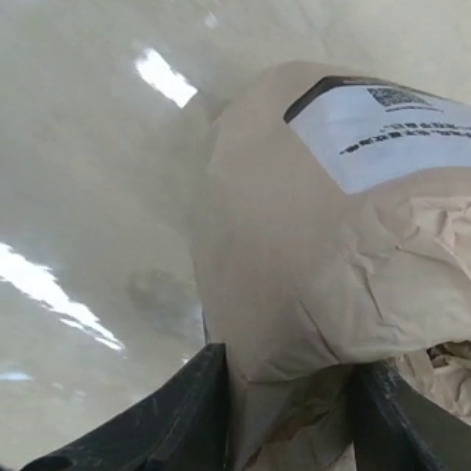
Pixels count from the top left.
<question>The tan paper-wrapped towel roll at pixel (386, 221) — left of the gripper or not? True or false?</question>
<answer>false</answer>
